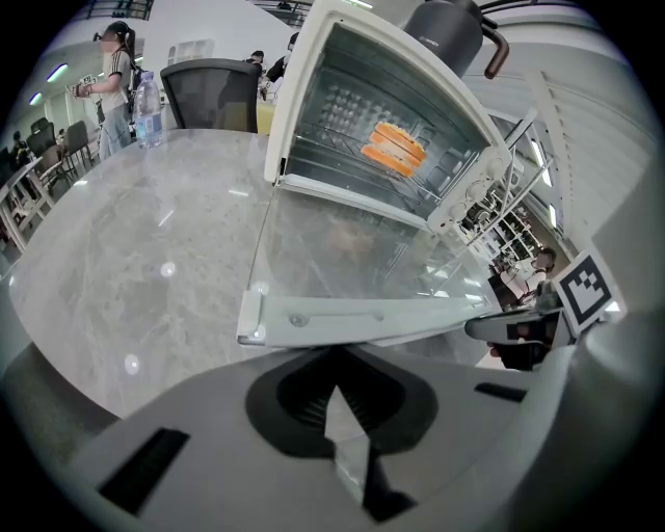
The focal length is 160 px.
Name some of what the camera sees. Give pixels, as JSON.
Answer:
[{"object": "jug", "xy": [446, 26]}, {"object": "toaster oven", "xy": [295, 94]}]

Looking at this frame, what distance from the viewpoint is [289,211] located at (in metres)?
0.217

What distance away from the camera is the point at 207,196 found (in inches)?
6.81

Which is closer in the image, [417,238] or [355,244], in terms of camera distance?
[355,244]

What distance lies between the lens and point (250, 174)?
0.243m

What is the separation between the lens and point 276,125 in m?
0.144

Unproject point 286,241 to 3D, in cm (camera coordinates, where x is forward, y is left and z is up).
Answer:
(18.1, 5.6, 2.7)

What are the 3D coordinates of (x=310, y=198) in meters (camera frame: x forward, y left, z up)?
(0.255, 0.039, 0.112)

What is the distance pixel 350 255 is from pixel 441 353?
184 millimetres

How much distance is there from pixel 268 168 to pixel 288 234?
10.2cm

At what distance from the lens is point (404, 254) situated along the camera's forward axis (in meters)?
0.268

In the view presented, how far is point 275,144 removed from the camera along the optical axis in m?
0.165

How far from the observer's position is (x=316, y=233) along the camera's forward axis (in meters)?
0.210

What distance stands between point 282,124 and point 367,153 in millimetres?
156

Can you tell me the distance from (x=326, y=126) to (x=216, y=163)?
27.6 centimetres

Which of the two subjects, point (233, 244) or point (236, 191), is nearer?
point (233, 244)

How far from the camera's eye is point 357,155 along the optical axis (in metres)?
0.248

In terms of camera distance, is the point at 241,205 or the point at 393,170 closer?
the point at 241,205
